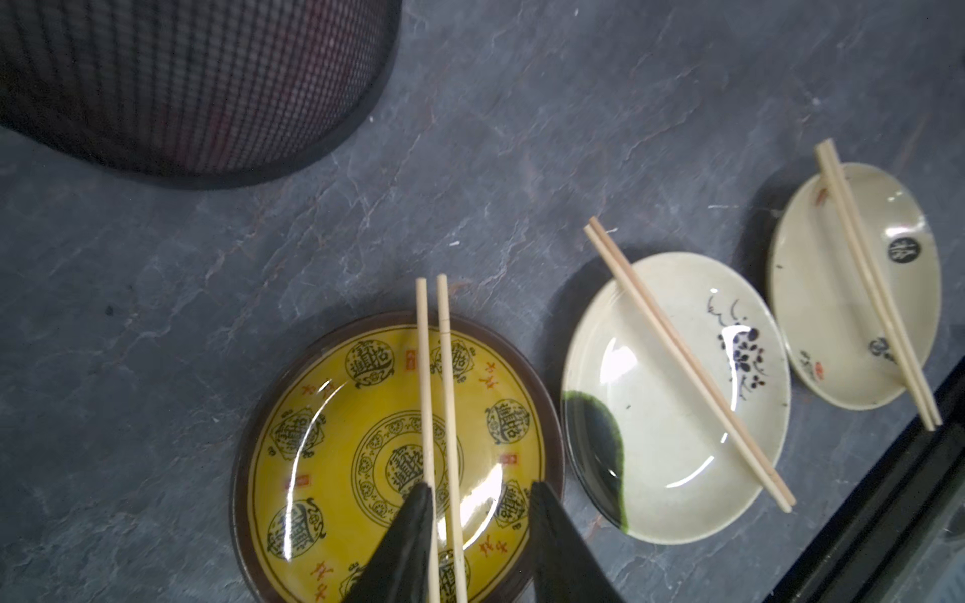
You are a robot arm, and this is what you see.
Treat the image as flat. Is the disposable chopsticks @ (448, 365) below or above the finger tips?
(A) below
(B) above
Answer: (B)
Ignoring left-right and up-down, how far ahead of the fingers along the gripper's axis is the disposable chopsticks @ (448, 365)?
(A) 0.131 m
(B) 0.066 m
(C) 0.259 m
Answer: (B)
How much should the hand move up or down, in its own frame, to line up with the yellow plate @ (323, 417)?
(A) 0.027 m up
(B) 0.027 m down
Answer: (B)
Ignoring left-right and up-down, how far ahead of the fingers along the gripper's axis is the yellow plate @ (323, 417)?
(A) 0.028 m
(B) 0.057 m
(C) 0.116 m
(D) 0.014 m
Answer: (B)
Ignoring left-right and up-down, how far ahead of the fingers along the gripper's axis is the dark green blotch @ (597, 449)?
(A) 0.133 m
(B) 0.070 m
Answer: (B)
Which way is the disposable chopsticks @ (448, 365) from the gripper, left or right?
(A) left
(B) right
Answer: (A)
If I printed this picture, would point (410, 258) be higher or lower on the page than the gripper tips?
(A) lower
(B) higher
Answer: (B)
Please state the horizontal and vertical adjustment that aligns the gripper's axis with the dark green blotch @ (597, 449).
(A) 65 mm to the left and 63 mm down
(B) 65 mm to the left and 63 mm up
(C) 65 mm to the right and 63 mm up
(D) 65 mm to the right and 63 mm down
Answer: (D)
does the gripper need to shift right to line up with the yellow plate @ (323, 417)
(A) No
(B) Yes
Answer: (A)
